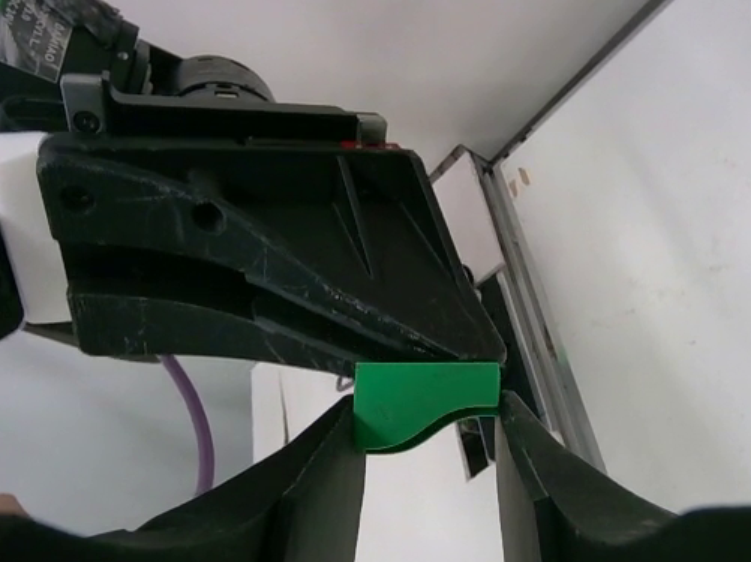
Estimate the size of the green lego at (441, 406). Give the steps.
True span ~ 3.2 cm
Opposite edges: (354, 408), (496, 406)
Apparent span = sqrt((496 - 354)**2 + (408 - 406)**2) = 142 px
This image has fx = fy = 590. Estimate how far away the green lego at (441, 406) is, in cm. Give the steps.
Depth = focal length * true span / apparent span = 590 * 3.2 / 142 = 13.3 cm
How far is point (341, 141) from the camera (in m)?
0.19
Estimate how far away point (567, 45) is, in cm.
70.4
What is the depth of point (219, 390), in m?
1.14
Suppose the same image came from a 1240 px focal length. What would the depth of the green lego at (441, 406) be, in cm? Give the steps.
Depth = focal length * true span / apparent span = 1240 * 3.2 / 142 = 27.9 cm
